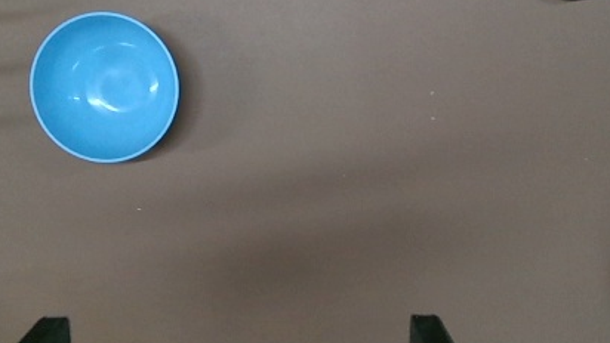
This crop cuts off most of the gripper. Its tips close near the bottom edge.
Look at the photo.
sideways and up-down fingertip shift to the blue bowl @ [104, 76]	left 15.8cm, up 6.2cm
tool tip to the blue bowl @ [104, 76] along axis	39.4cm
